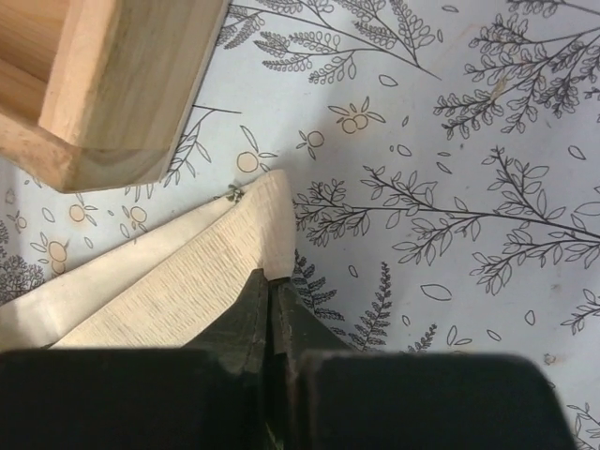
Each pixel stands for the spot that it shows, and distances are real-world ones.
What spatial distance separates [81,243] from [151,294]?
4.7cm

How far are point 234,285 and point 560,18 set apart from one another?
0.136 meters

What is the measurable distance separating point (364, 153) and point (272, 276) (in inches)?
2.13

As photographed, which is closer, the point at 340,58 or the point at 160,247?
the point at 340,58

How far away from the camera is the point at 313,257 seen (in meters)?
0.155

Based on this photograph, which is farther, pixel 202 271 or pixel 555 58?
pixel 202 271

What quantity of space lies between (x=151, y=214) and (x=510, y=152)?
0.447ft

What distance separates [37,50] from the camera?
16.5 centimetres

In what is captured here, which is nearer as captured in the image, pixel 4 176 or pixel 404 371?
pixel 404 371

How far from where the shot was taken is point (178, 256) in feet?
0.533

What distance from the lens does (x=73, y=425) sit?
0.029 metres

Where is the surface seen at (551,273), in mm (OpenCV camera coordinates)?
(81, 16, 136)

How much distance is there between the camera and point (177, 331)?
16.7 cm

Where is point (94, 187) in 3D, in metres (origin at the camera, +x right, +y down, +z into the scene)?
(-0.066, -0.012, 0.126)

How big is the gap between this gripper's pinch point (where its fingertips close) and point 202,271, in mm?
30

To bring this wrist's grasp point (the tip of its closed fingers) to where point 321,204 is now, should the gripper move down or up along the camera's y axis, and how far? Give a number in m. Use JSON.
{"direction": "up", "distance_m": 0.027}

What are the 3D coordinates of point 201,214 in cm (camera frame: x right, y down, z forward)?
(-4.0, -0.4, 16.1)

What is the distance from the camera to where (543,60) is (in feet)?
0.413

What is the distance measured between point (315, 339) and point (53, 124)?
0.306ft

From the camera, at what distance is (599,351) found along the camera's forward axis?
136mm

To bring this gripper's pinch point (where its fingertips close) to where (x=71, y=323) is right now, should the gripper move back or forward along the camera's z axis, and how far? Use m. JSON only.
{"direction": "forward", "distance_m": 0.035}

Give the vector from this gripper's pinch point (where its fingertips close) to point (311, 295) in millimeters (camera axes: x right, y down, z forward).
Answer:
(15, 8, 9)

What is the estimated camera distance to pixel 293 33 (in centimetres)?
14.2

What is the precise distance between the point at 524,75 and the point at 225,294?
0.126 m

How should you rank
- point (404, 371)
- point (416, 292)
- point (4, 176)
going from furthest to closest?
point (4, 176) > point (416, 292) > point (404, 371)

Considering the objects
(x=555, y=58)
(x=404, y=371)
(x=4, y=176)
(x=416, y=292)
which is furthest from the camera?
(x=4, y=176)

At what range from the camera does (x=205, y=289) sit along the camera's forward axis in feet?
0.527
